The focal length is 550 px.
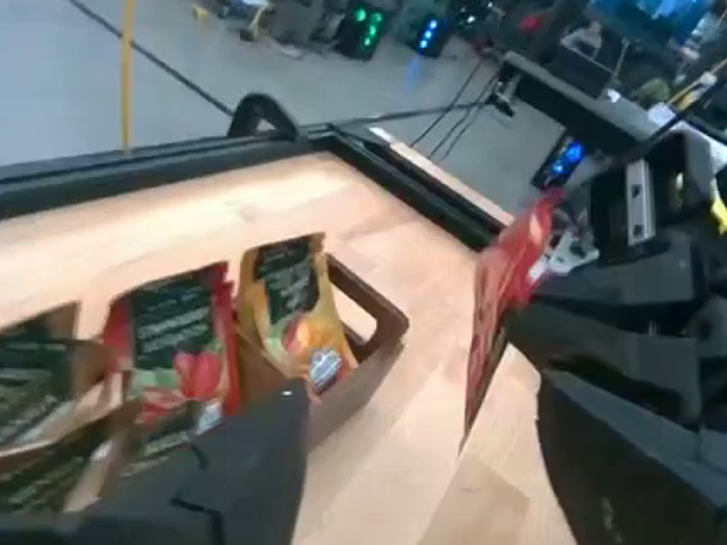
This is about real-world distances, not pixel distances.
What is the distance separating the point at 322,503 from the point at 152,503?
0.230 meters

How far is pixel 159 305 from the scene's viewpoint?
232mm

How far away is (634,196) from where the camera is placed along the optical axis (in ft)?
0.826

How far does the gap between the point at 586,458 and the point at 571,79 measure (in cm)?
109.5

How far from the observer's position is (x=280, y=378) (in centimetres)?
26.7

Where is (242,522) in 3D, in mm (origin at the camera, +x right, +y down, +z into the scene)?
(-15, 31, 67)

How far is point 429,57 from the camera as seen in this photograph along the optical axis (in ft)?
18.678

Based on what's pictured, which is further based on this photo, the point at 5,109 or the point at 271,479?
the point at 5,109

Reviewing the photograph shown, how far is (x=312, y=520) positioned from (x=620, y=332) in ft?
0.540

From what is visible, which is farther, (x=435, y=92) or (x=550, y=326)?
(x=435, y=92)

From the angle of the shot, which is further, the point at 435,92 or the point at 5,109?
the point at 435,92

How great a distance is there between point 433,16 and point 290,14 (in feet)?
5.979

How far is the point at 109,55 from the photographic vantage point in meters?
2.682

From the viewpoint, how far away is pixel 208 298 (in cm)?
25.1

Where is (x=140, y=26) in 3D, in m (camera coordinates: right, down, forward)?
(-1.266, -1.396, 3.164)

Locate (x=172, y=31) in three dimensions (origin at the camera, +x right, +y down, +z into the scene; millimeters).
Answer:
(-1151, -1453, 3364)

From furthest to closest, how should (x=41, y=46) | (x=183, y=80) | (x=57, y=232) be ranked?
(x=183, y=80), (x=41, y=46), (x=57, y=232)

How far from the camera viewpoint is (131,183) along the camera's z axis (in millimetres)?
404

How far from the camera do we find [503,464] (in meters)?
0.351

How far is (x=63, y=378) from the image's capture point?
0.645 feet

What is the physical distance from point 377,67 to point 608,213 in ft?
16.489

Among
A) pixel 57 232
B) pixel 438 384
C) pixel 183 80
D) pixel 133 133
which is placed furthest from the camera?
pixel 183 80

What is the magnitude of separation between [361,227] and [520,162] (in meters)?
4.180
